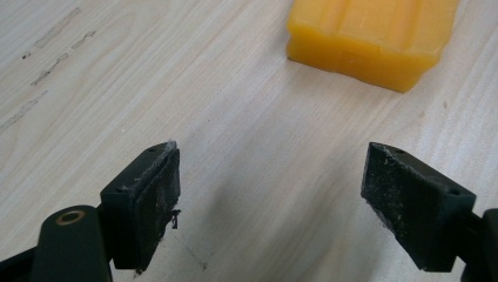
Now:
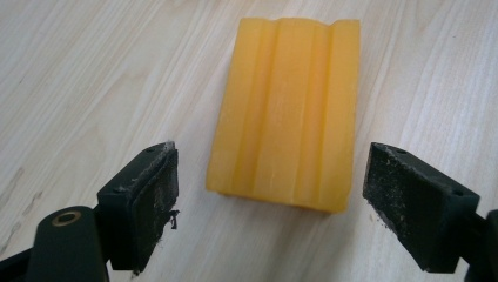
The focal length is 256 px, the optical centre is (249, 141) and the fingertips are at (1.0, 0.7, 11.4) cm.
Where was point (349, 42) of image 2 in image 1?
out of view
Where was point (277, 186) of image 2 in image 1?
[368, 25]
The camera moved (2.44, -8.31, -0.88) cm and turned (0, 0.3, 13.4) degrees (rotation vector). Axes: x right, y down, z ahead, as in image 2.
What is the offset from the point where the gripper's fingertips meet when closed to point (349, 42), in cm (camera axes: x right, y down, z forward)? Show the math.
In image 1: out of view, so can't triangulate
Depth ≈ 13.7 cm
Right of the camera = (x − centre x) × depth / focal length = (349 − 249) × 13.7 / 256 = 5.4 cm
Down from the camera = (y − centre y) × depth / focal length = (42 − 141) × 13.7 / 256 = -5.3 cm
From the fingertips = (right, down, depth) − fingertips = (5.4, -5.3, 13.7) − (1.0, 0.7, 11.4) = (4.4, -6.0, 2.3) cm
Between the fingers? no
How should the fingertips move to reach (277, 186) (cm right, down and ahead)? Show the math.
In image 1: (368, 25)
Lens distortion: small
With the camera's turn undone = (368, 25) rotated by (0, -0.3, -13.4) degrees = (336, 1)
Disparity in y = 1 − 186 = -185 px
Pixels from centre = 1 − 141 = -140 px
Depth = (focal length × move down − pixels from centre × move ahead) / disparity = (256 × (-8.31) − (-140) × (-0.88)) / (-185) = (-2127.36 − 123.2) / (-185) = -2250.56 / (-185) = 12.2 cm
Right of the camera = (x − centre x) × depth / focal length = (277 − 249) × 12.2 / 256 = 1.3 cm
Down from the camera = (y − centre y) × depth / focal length = (186 − 141) × 12.2 / 256 = 2.1 cm
From the fingertips = (right, down, depth) − fingertips = (1.3, 2.1, 12.2) − (1.0, 0.7, 11.4) = (0.3, 1.4, 0.8) cm
Between the fingers? maybe
